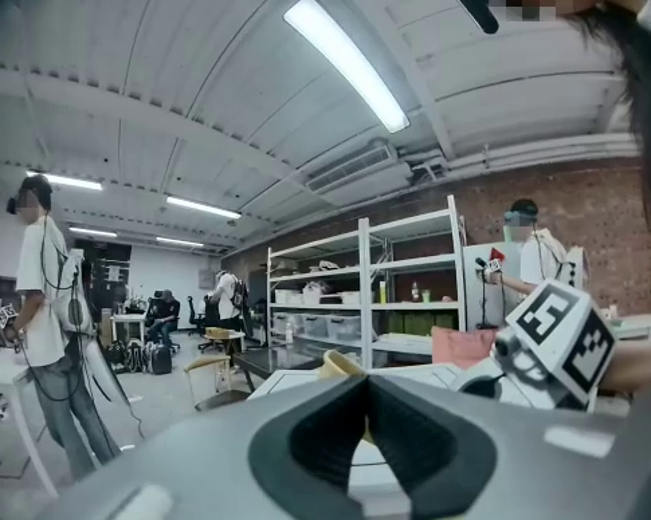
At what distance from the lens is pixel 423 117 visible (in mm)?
1757

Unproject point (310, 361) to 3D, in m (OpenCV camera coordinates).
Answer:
(-0.127, 0.747, 1.405)

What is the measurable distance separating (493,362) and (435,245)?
243.6cm

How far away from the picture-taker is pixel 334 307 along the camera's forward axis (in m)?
2.492

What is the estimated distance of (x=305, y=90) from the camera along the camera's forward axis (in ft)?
5.304

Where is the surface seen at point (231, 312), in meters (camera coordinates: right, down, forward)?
(-1.440, 0.779, 2.953)

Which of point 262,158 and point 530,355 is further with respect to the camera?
point 262,158

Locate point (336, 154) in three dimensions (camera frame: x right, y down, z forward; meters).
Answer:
(0.109, -1.390, 2.537)

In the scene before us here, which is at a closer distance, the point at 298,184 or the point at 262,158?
the point at 262,158

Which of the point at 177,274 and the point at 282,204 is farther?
the point at 177,274

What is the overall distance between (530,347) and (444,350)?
1381 millimetres

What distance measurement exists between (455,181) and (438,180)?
276mm

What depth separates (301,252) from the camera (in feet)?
11.133

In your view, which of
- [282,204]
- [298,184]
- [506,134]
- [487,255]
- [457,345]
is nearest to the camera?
[457,345]

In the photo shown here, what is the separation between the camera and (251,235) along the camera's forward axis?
18.462 feet

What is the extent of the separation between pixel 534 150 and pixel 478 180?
0.760 meters

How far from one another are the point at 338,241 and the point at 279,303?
1449 mm

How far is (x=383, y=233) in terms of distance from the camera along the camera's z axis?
7.806ft

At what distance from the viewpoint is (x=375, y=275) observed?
231.9 cm

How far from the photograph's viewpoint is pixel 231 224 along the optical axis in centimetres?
407.0

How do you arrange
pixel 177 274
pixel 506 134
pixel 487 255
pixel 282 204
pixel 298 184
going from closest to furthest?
pixel 487 255, pixel 506 134, pixel 298 184, pixel 282 204, pixel 177 274

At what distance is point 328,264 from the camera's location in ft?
9.307

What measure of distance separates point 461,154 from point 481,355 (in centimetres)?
248.4
